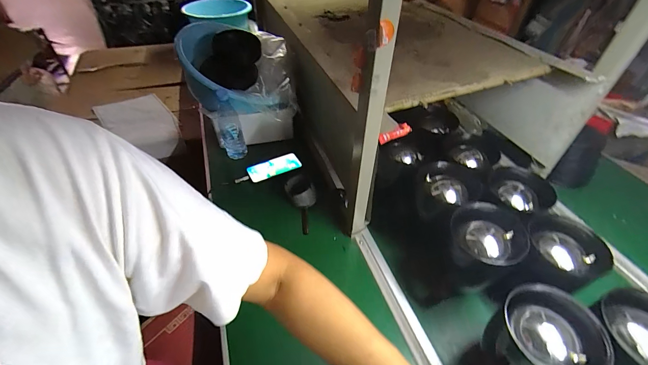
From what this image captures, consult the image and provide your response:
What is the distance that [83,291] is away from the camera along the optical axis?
7.61 inches

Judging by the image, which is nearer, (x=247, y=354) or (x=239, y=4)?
(x=247, y=354)

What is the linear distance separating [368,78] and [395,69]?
317mm

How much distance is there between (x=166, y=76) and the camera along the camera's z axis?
5.215 ft

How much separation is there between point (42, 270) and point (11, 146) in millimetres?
71

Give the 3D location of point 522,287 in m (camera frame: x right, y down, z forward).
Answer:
(0.311, 0.165, 0.469)

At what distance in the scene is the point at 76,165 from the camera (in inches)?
7.03

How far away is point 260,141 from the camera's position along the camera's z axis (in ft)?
3.40

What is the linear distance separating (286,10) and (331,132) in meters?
0.56

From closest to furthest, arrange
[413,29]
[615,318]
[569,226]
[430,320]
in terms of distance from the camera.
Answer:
[615,318]
[569,226]
[430,320]
[413,29]

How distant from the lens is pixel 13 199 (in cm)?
15.8

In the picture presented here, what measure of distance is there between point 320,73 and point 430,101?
37.9 centimetres

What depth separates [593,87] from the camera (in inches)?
26.60

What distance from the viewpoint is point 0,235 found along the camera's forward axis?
155mm

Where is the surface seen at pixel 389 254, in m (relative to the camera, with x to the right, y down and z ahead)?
(0.155, 0.168, 0.705)

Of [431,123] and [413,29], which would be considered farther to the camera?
[413,29]

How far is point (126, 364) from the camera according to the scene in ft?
0.85

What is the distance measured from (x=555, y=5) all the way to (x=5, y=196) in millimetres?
1529

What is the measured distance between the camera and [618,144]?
3.958 feet

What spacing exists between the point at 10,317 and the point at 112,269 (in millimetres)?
51

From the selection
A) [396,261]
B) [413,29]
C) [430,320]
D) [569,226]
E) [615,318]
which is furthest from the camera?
[413,29]

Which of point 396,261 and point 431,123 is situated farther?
point 431,123

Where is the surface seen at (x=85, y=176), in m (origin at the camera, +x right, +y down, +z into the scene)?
(-0.145, -0.004, 0.182)
